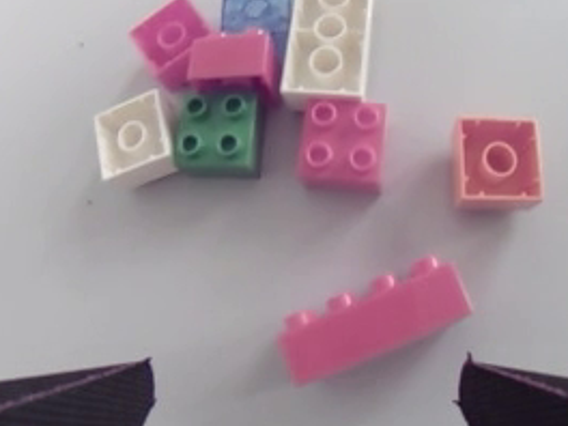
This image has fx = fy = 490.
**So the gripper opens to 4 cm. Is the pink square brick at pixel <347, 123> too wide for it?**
No.

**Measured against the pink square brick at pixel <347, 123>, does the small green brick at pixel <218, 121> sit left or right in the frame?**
Left.

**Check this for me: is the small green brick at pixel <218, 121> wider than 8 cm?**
No.

